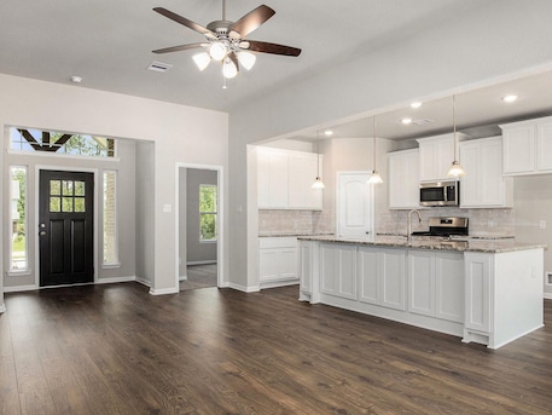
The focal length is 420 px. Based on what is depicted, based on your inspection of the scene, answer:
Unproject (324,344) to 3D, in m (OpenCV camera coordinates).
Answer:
(0.46, 1.30, 3.92)

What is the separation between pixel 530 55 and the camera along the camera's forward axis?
3.19 metres

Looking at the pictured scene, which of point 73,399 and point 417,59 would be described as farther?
point 417,59

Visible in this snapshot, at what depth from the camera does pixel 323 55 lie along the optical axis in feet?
15.0

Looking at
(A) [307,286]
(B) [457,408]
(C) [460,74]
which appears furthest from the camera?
(A) [307,286]

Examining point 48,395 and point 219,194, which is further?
point 219,194

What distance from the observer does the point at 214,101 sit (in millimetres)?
6445

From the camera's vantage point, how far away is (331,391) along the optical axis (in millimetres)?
2860

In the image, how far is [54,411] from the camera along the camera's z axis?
2.60m

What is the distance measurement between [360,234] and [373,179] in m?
2.30

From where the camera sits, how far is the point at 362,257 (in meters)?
5.11

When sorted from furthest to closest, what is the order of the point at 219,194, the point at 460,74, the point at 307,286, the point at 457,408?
the point at 219,194 → the point at 307,286 → the point at 460,74 → the point at 457,408

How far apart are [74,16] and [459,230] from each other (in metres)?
6.31

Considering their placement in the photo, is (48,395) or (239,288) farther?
(239,288)

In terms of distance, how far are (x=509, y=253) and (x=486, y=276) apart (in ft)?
1.36

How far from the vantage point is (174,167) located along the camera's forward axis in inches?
262

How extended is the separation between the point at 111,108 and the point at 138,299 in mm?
2778

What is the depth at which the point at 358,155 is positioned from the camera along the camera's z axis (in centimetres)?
787

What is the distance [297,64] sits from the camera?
15.9 feet

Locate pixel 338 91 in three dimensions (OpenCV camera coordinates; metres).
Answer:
(0.73, -1.34, 4.88)

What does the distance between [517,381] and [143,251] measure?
241 inches

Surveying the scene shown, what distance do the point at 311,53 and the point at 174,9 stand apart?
1.53 metres

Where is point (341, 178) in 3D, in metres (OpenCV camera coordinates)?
(1.23, -0.54, 7.86)
